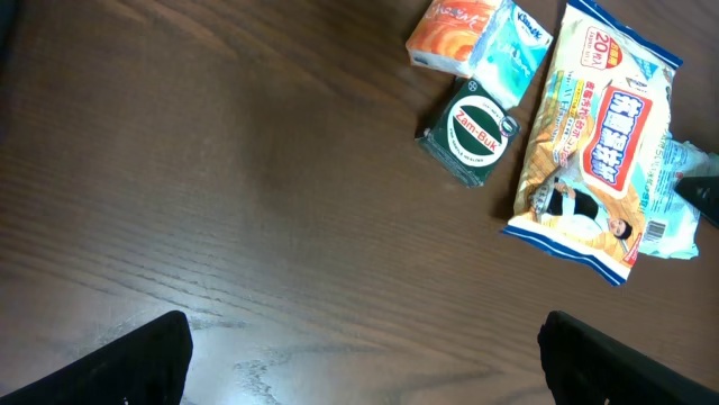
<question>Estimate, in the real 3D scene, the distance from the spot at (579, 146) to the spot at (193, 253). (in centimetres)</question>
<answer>Approximately 30.7 centimetres.</answer>
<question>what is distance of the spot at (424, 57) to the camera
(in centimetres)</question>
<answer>Around 27.7 centimetres.</answer>
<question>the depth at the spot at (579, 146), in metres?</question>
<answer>Close to 0.294 metres.</answer>
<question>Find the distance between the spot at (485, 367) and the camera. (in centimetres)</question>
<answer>It's 31.4 centimetres away.</answer>
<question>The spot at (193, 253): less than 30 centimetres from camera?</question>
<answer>yes</answer>
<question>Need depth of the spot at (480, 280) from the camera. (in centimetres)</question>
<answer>31.1 centimetres.</answer>
